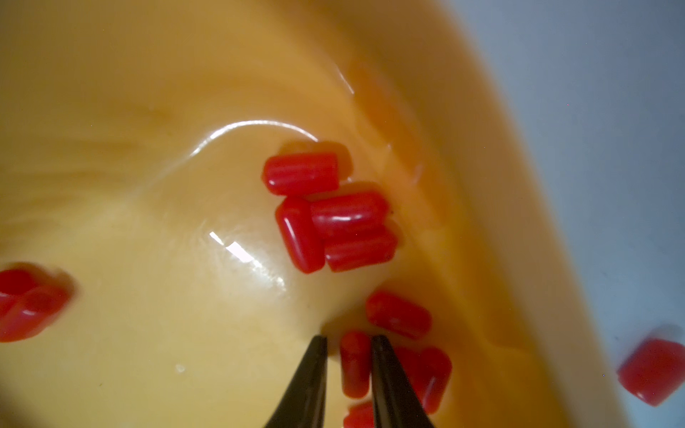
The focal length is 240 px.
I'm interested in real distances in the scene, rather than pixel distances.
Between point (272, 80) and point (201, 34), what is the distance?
22 mm

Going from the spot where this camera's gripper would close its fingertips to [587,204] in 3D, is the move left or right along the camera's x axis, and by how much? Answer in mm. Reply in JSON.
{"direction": "right", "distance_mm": 86}

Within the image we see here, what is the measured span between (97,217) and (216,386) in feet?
0.252

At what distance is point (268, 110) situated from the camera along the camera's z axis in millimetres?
78

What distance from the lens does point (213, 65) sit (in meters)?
0.073

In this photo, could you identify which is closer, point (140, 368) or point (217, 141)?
point (217, 141)

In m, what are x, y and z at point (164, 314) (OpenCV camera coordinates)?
(-0.069, 0.037, 0.093)

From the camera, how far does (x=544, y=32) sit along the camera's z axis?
72 mm

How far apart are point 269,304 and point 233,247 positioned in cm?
2.5

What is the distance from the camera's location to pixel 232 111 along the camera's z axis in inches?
3.04

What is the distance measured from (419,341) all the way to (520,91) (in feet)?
0.294

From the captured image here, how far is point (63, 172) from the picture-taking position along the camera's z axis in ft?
0.257

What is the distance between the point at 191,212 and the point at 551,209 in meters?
0.127

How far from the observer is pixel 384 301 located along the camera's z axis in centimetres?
8.9

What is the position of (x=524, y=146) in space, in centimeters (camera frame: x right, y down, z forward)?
(6.1, -2.1, 8.1)

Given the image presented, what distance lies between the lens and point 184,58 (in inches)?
2.80

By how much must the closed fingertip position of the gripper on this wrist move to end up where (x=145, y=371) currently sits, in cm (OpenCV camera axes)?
(-8.3, 1.1, 0.5)

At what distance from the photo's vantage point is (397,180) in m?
0.083

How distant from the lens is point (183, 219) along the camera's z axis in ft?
0.273

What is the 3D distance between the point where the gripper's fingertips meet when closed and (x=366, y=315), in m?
0.016

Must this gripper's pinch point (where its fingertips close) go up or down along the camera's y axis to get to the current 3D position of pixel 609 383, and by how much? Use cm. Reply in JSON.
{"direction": "down", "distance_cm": 1.8}

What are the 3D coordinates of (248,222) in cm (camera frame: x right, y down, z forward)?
(-3.4, 0.3, 8.5)

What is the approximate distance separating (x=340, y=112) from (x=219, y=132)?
0.040 metres

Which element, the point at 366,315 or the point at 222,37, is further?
the point at 366,315
